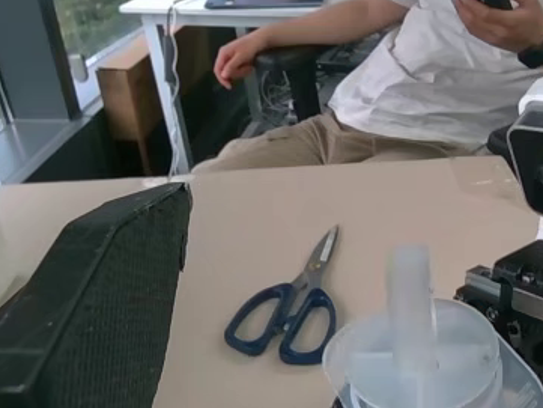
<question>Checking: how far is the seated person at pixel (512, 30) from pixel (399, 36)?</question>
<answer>0.315 m</answer>
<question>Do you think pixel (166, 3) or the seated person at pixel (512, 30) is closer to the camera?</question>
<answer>The seated person at pixel (512, 30)</answer>
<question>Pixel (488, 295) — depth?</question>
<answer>0.182 m</answer>
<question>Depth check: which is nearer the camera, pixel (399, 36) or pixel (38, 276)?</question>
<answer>Pixel (38, 276)</answer>
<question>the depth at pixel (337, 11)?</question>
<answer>1.107 m</answer>
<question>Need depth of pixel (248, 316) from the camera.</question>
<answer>0.438 m</answer>
